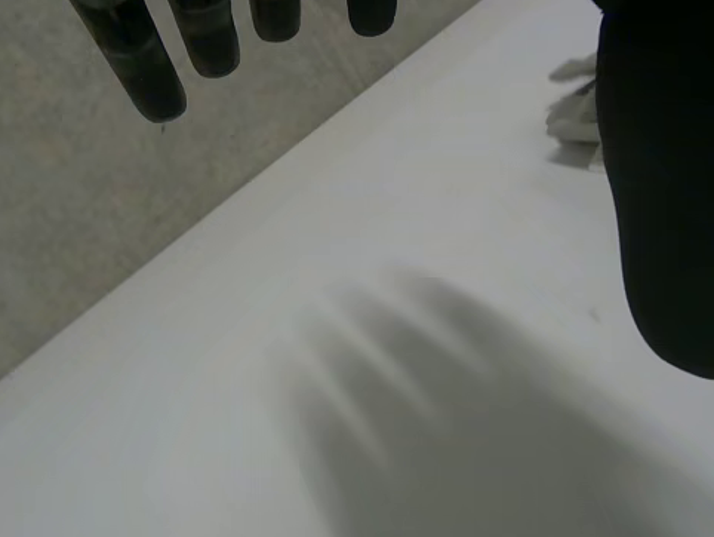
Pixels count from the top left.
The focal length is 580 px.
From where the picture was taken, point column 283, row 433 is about 27 centimetres away.
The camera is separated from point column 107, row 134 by 61 centimetres.
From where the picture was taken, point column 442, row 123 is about 46 centimetres away.
